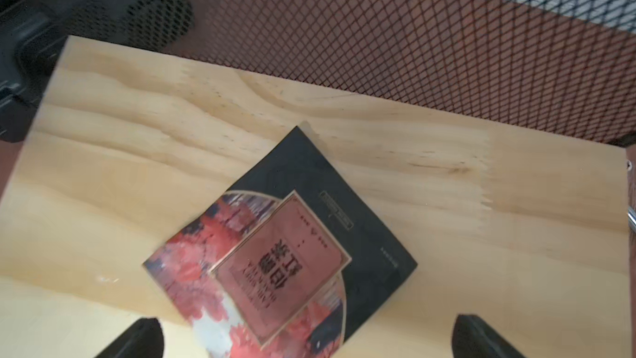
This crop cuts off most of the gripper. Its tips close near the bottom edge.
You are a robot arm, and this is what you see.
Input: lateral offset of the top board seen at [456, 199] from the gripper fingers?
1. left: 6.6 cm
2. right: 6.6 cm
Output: 2.
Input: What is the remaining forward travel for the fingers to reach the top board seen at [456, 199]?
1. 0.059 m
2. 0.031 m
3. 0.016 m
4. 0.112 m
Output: 1.
